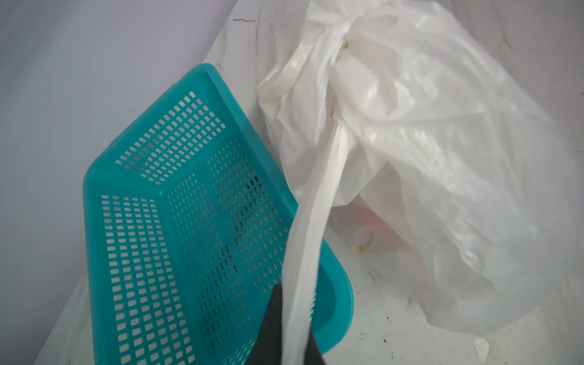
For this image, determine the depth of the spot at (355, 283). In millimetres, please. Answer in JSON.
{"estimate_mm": 242}

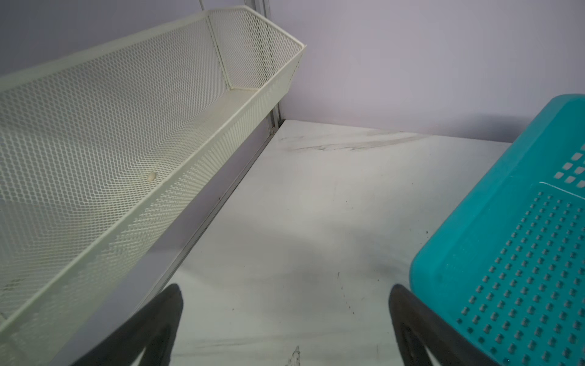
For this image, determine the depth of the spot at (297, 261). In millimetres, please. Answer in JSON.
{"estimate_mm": 267}

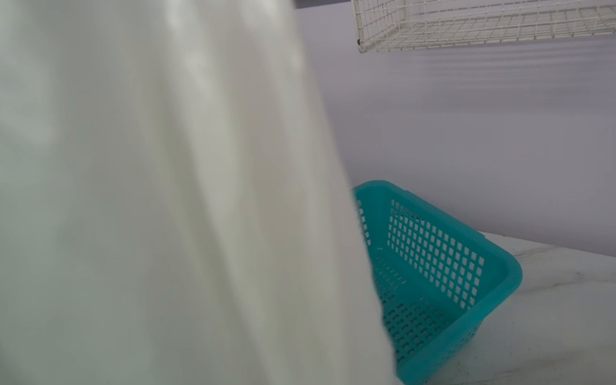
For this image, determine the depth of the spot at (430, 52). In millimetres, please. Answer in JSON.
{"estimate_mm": 431}

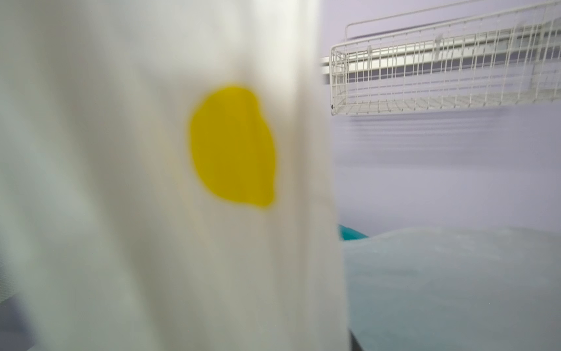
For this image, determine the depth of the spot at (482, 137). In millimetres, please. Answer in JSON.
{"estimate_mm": 391}

